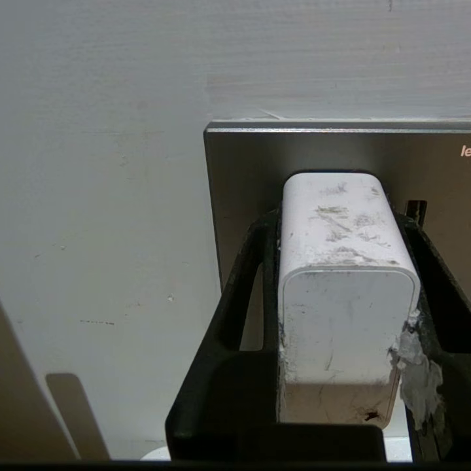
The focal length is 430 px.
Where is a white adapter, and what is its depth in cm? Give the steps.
Pixel: (346, 274)
Edges: (277, 295), (417, 302)
Apparent size = sqrt((417 - 277)^2 + (302 - 295)^2) = 140 px
Actual size: about 3.0 cm
Distance from the camera = focal length * actual size / apparent size = 430 * 3.0 / 140 = 9.2 cm
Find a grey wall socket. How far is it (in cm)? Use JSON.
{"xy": [466, 190], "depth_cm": 12.3}
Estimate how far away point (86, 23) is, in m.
0.105
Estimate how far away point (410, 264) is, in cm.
8.9
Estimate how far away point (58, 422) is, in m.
0.197
